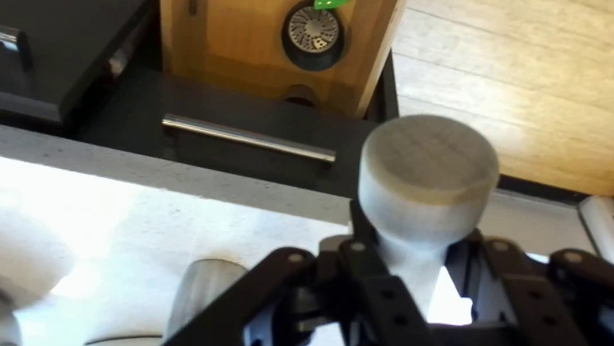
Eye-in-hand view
Prompt: Looking at this photo, what's the depth of pixel (150,337) in inches? Format: JSON
Response: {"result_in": 24.4}

Prompt: Looking at this photo, what's the depth of pixel (175,208) in inches? Format: JSON
Response: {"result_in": 15.6}

Prompt: Looking at this photo, what's the depth of pixel (445,38) in inches? Format: JSON
Response: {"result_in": 44.4}

